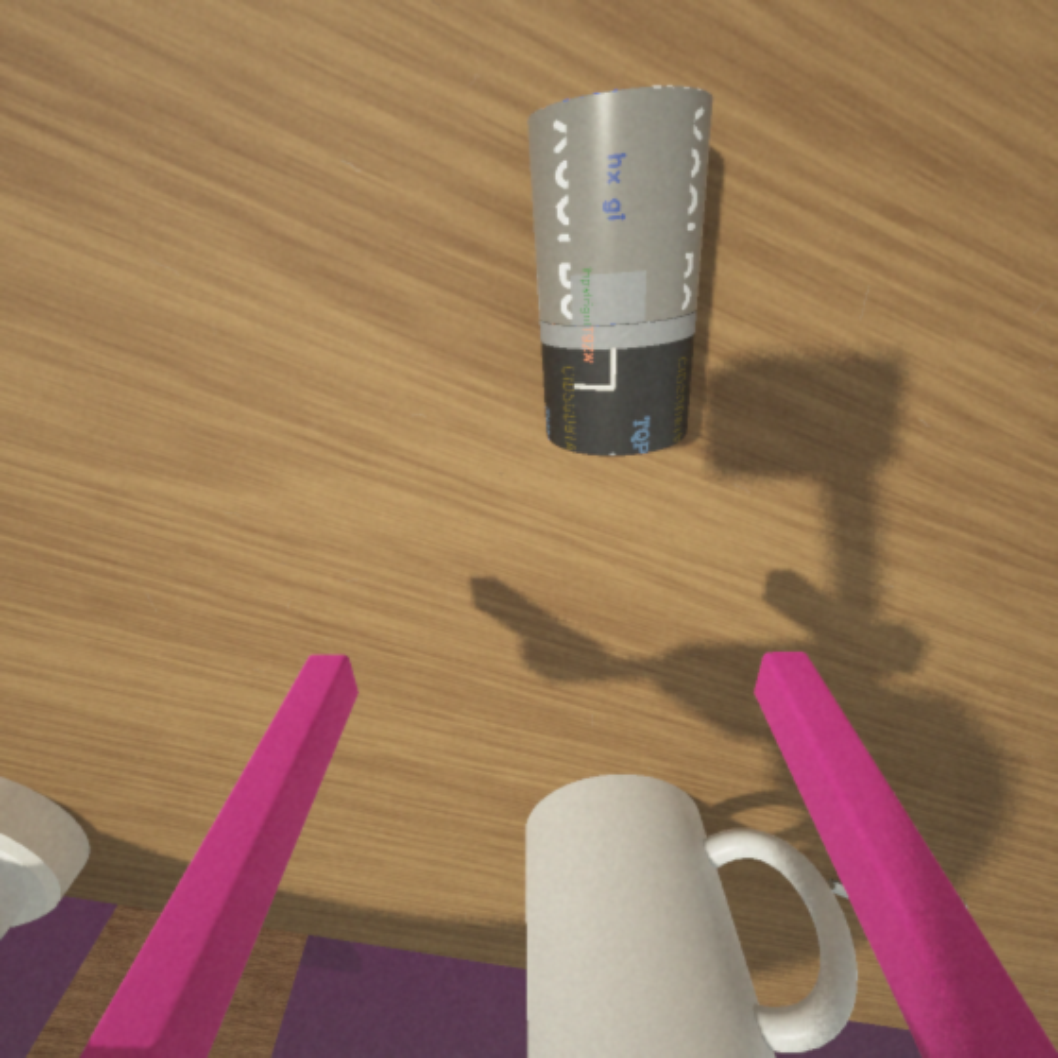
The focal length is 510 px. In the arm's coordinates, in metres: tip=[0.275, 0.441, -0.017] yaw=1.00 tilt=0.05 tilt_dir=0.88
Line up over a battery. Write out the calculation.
Battery: at (618, 263)
Going straight down, the gripper lands at: (542, 531)
Offset right in the image ≈ 0.014 m
Offset up in the image ≈ 0.072 m
Image right, in the arm's axes = (cos(yaw), sin(yaw)) = (cos(1.00), sin(1.00)) = (0.540, 0.841)
Image up, in the arm's axes = (-sin(yaw), cos(yaw)) = (-0.841, 0.540)
Move = offset right * image right + offset up * image up = 0.014 * (0.540, 0.841) + 0.072 * (-0.841, 0.540) = (-0.053, 0.051) m
Target = tip + move = (0.275, 0.441) + (-0.053, 0.051) = (0.222, 0.492) m
Length of the move = sqrt((-0.053)^2 + 0.051^2) = 0.074 m
Lined up already (within 0.02 m)? 0.074 >= 0.02, so no
